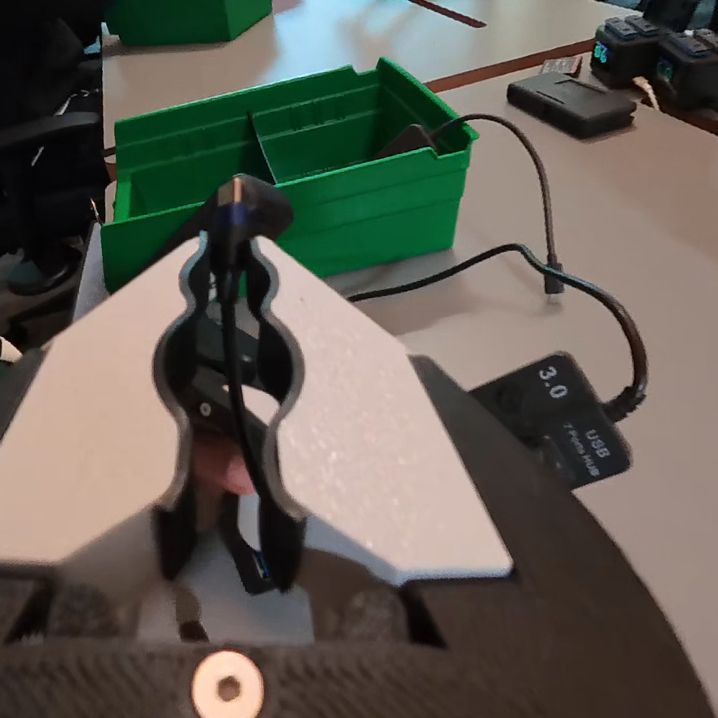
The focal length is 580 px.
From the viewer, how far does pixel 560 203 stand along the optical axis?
539 mm

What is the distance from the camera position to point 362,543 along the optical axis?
0.071m

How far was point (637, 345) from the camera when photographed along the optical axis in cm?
38.3

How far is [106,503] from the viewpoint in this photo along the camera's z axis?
67 millimetres

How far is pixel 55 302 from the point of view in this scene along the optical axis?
1.478 meters

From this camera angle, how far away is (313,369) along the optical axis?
9.3 centimetres

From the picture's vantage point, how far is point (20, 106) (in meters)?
0.904

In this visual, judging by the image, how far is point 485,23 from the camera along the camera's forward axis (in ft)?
2.933

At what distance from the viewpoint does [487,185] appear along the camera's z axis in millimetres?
572
